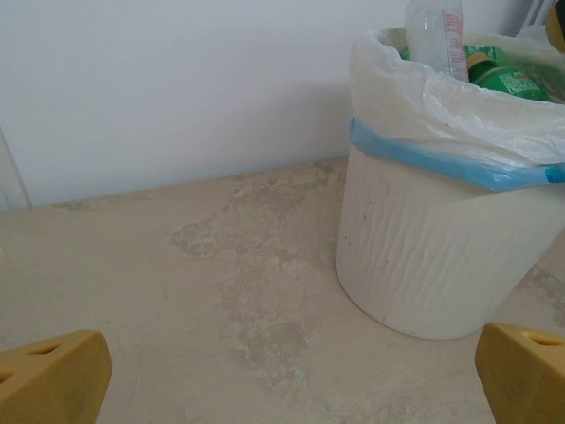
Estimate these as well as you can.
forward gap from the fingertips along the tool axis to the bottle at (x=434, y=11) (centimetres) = 32
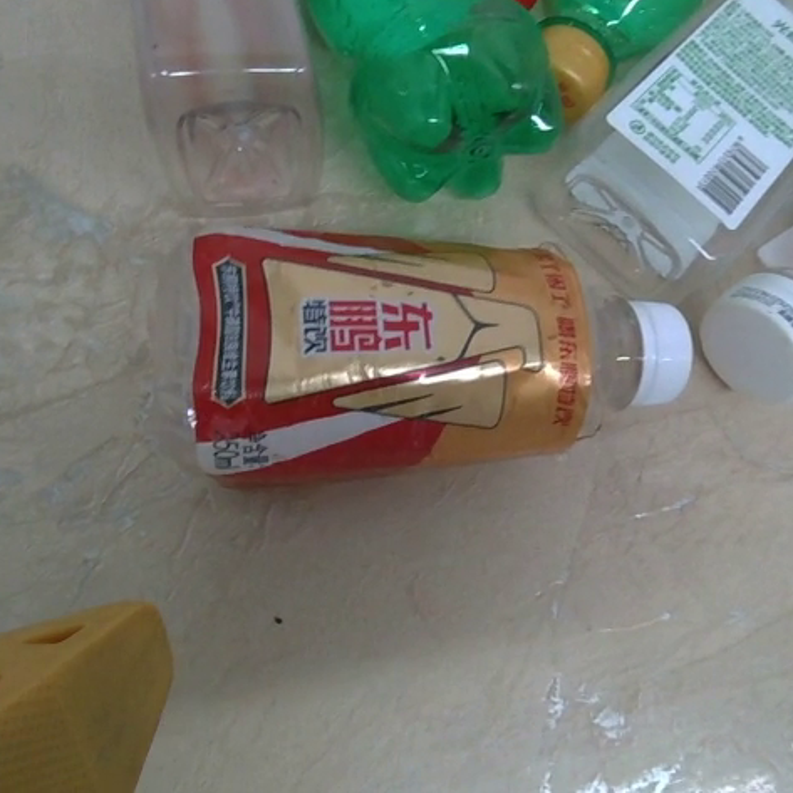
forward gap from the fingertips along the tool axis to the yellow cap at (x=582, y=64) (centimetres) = 17
